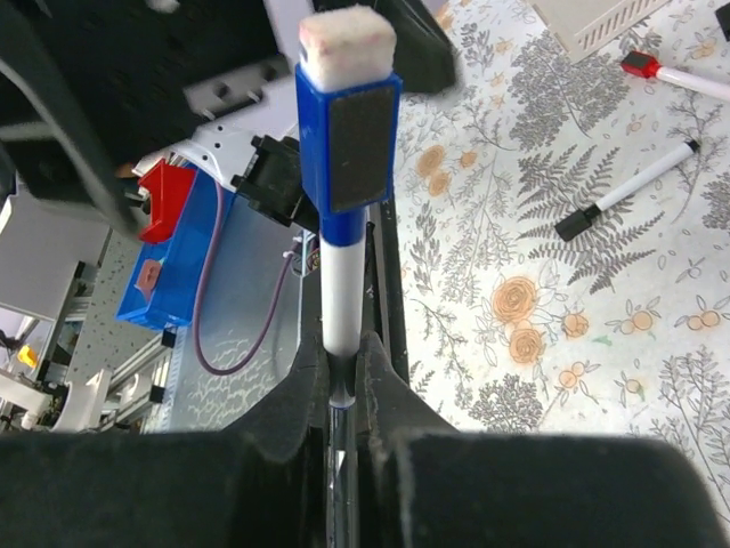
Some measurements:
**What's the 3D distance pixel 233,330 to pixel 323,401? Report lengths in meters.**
approx 0.682 meters

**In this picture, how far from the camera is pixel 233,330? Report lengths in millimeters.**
It's 743 millimeters away.

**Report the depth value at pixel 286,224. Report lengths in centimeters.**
It's roughly 56.5 centimeters from the lens.

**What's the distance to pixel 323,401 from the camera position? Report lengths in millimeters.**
About 91 millimeters.

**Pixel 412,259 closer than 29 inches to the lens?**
yep

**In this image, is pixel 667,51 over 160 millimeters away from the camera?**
yep

